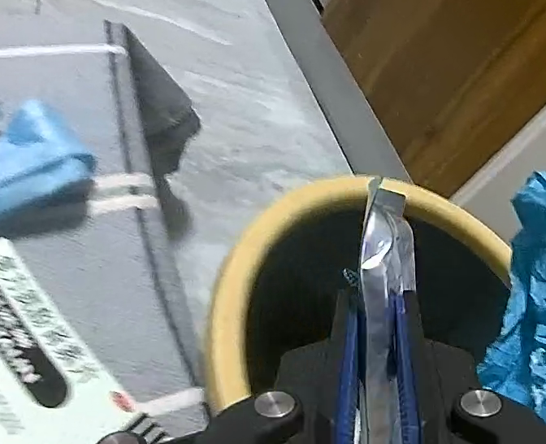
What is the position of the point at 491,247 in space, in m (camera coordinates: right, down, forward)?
(0.157, 0.020, 0.336)

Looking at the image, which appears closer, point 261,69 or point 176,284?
point 176,284

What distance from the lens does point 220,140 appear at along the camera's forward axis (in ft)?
2.188

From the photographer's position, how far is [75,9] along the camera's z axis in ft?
2.263

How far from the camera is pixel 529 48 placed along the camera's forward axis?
0.450m

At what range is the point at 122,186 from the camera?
281 millimetres

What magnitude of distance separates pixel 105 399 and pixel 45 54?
0.236 m

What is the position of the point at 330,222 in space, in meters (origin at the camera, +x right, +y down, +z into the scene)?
(0.036, 0.000, 0.316)

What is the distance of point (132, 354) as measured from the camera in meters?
0.231

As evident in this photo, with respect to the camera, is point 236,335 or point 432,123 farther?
point 432,123

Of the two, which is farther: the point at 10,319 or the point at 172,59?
the point at 172,59

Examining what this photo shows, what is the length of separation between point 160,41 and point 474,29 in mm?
466

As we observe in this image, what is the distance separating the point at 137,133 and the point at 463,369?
26.6 centimetres

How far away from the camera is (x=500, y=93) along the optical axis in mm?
489

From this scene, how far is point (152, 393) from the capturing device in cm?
22.4

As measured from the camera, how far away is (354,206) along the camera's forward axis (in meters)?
0.318

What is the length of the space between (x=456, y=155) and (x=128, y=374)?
0.459 metres
